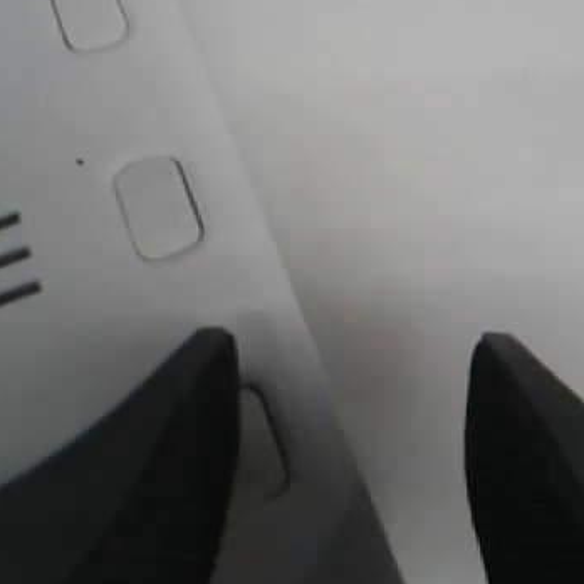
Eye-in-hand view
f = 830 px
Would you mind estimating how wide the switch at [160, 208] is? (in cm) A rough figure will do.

Close to 1 centimetre.

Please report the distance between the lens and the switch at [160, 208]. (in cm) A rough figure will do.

Maybe 13 centimetres.

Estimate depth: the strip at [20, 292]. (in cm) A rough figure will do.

It's 13 centimetres away.

